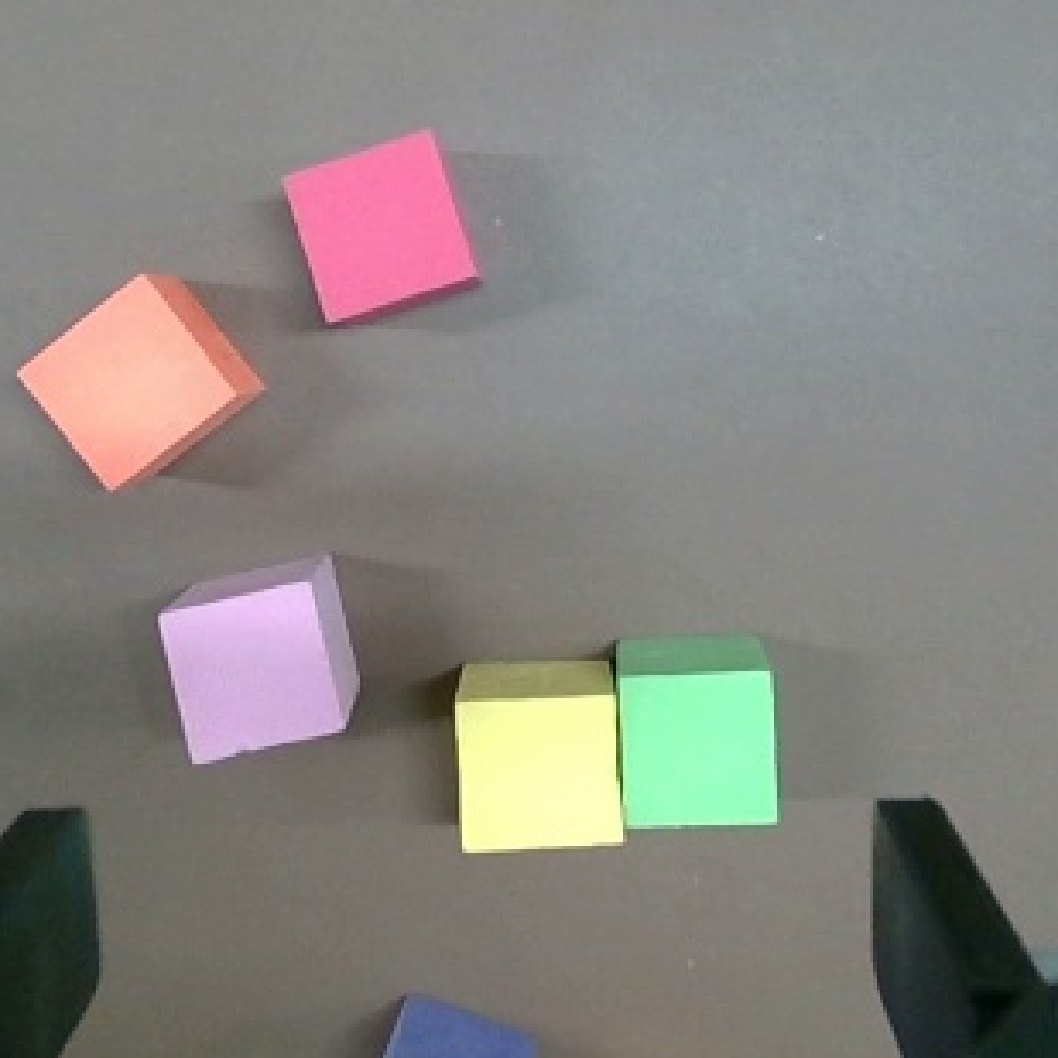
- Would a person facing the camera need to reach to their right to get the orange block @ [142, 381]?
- Yes.
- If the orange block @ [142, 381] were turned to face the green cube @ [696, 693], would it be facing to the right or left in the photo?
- Right.
